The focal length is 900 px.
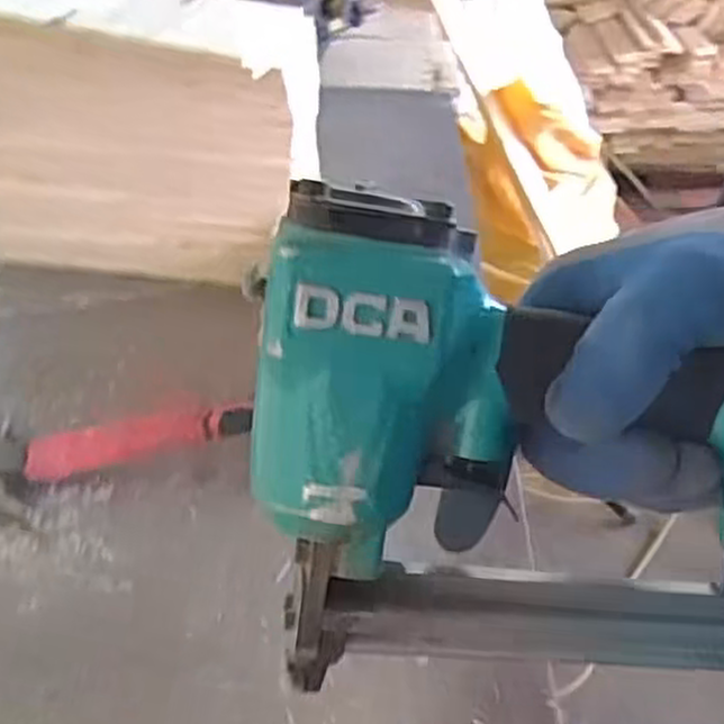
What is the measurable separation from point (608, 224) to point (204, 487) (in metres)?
1.430

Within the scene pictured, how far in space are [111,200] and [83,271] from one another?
8.5cm

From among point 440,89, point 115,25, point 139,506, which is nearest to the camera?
point 139,506

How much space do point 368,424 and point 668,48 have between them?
251.3cm

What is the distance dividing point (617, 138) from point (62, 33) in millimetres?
1979

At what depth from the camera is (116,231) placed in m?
0.929

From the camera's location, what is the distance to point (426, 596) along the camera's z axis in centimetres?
29.8

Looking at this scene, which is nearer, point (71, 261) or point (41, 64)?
point (41, 64)

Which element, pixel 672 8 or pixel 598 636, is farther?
pixel 672 8

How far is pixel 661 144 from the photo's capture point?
2.502 m

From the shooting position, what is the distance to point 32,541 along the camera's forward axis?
68.3 cm

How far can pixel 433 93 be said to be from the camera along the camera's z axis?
4.329 feet

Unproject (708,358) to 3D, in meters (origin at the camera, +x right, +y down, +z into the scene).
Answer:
(0.116, -0.002, 0.291)

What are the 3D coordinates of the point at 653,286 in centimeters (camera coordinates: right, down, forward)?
(8.7, -2.3, 26.5)

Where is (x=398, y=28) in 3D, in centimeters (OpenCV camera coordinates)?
(6.3, -52.7, 148.7)

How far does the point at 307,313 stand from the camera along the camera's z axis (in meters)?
0.259

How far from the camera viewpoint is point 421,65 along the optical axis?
1.394 metres

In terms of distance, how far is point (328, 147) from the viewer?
121.2 cm

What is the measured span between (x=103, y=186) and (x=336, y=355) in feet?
2.302

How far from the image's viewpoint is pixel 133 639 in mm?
610

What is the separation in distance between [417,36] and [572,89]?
83.3 cm

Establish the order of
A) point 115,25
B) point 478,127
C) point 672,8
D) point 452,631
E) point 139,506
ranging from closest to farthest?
point 452,631 → point 139,506 → point 115,25 → point 478,127 → point 672,8

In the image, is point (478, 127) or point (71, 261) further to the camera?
point (478, 127)
